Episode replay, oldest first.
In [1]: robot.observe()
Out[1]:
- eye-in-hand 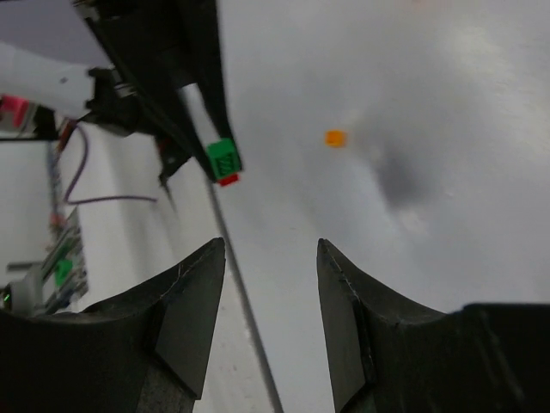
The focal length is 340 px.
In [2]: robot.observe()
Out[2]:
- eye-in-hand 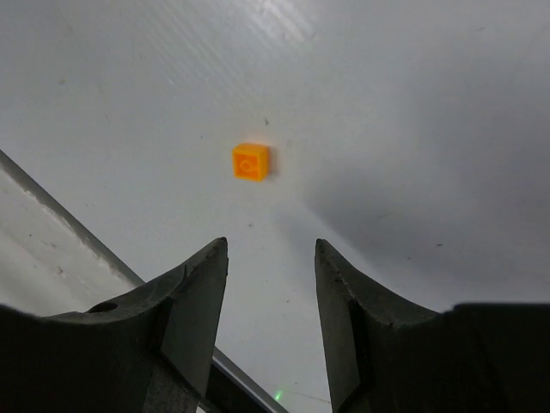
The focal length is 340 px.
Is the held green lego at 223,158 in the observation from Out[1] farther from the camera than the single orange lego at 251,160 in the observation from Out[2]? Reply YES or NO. YES
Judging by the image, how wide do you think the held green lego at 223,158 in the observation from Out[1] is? 18 mm
